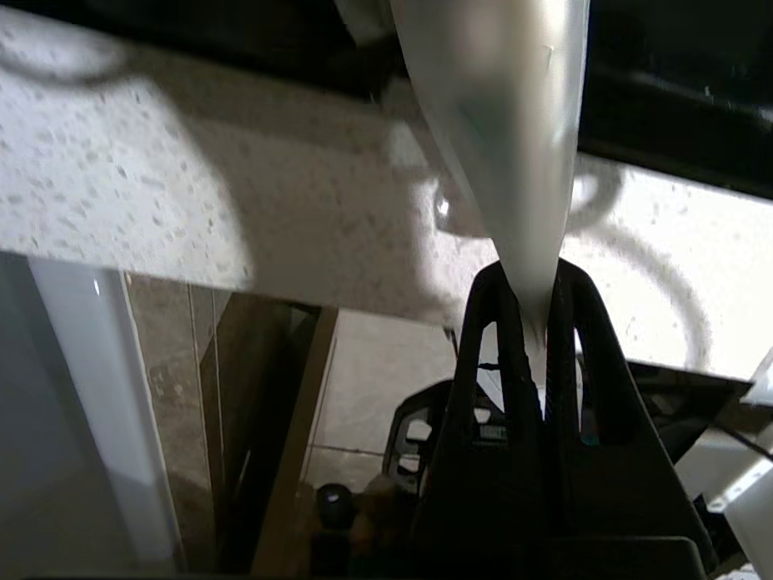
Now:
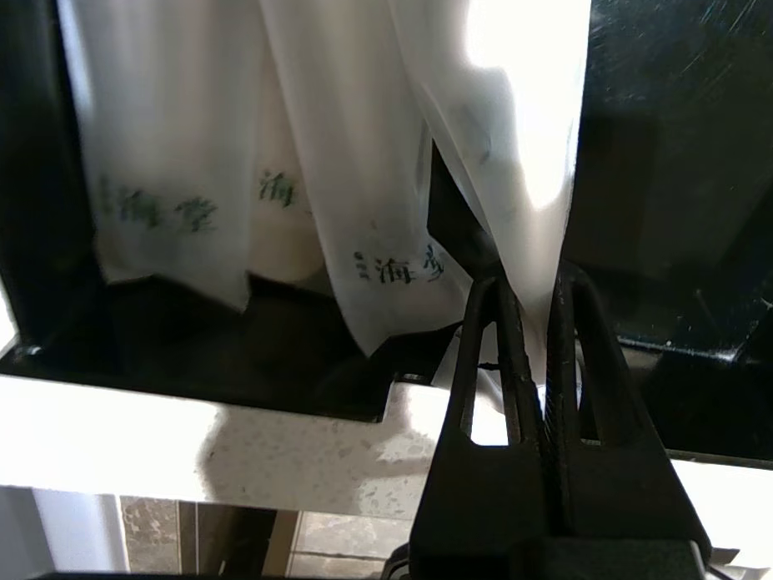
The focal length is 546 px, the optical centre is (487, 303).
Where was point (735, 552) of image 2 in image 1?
[755, 377]
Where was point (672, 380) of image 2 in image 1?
[708, 124]
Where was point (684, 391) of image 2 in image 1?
[721, 134]
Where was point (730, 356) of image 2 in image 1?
out of view
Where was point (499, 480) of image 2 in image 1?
on the gripper
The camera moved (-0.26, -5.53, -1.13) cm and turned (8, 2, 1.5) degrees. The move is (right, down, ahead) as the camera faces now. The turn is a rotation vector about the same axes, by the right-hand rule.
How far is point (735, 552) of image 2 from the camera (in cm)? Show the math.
Match in image 1: (755, 377)
Lens distortion: small
Without the rotation = (755, 377) rotated by (-8, -2, -1.5) degrees = (742, 448)
Disparity in y = 448 - 552 = -104 px
Pixels from centre = 448 - 303 = 145 px
Depth = (focal length * move down - pixels from centre * move ahead) / disparity = (546 * (-5.53) - 145 * (-1.13)) / (-104) = (-3019.38 - (-163.85)) / (-104) = -2855.53 / (-104) = 27.5 cm
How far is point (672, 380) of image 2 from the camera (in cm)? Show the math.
Match in image 1: (708, 124)
Lens distortion: small
Without the rotation = (708, 124) rotated by (-8, -2, -1.5) degrees = (675, 202)
Disparity in y = 202 - 380 = -178 px
Pixels from centre = 202 - 303 = -101 px
Depth = (focal length * move down - pixels from centre * move ahead) / disparity = (546 * (-5.53) - (-101) * (-1.13)) / (-178) = (-3019.38 - 114.13) / (-178) = -3133.51 / (-178) = 17.6 cm
